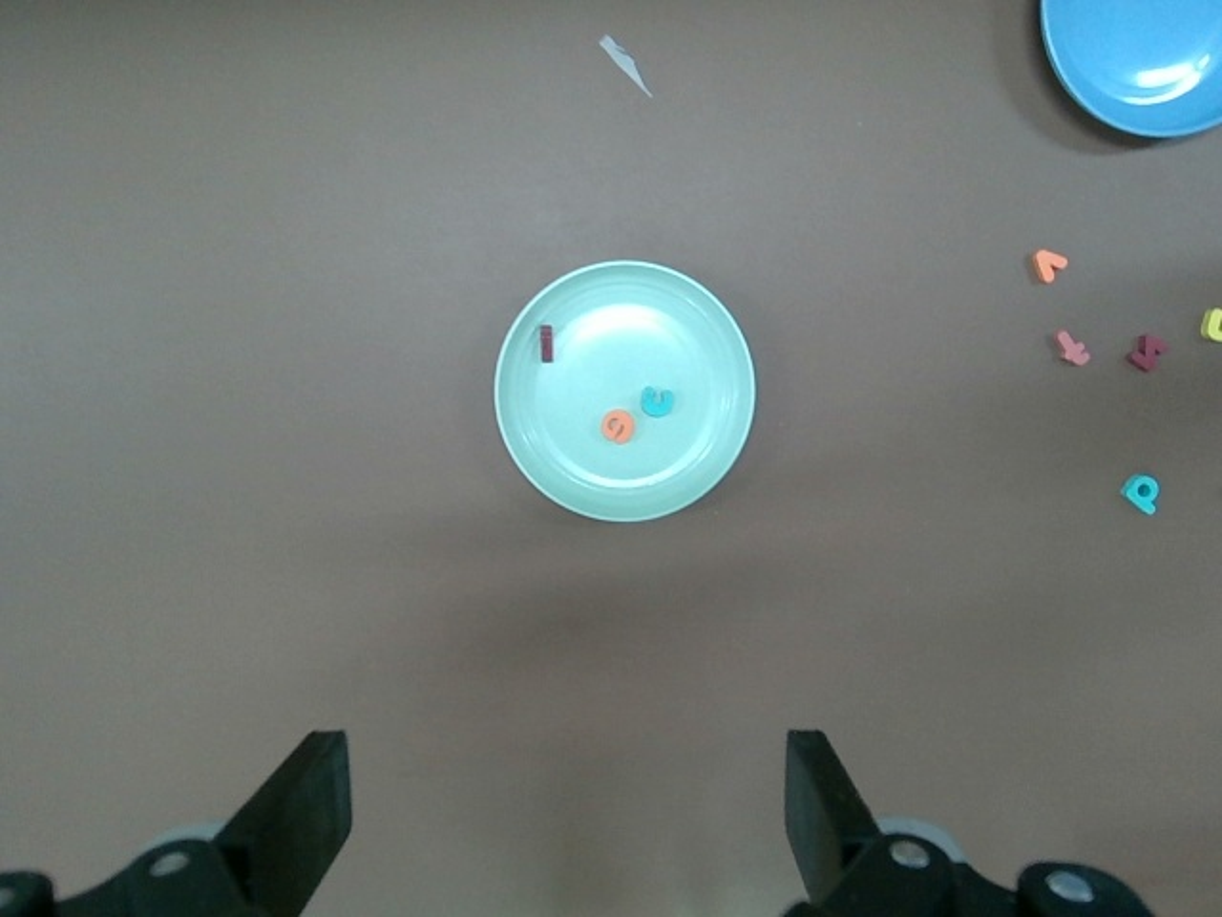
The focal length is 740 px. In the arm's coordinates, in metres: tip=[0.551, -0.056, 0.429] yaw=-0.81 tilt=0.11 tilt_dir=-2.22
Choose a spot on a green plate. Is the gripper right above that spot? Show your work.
Green plate: at (634, 325)
Where the gripper would land: (593, 439)
Error right in the image ≈ 0.035 m
Error up in the image ≈ 0.087 m
Image right, in the arm's axes = (cos(yaw), sin(yaw)) = (cos(-0.81), sin(-0.81)) = (0.689, -0.724)
Image up, in the arm's axes = (-sin(yaw), cos(yaw)) = (0.724, 0.689)
Move = error right × image right + error up × image up = 0.035 × (0.689, -0.724) + 0.087 × (0.724, 0.689) = (0.087, 0.035) m
Goal = tip + move = (0.551, -0.056) + (0.087, 0.035) = (0.638, -0.021) m
Length of the move = √(0.087² + 0.035²) = 0.094 m
Lined up (within 0.02 m)? 0.094 ≥ 0.02, so no
